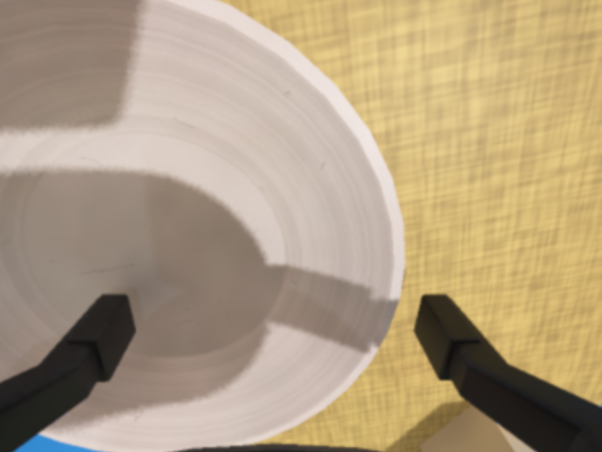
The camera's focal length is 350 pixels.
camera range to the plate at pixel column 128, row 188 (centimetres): 9.8
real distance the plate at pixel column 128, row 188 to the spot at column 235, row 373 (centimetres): 7.6
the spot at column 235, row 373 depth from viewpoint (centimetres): 12.6
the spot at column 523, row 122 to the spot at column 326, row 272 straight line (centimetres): 7.3
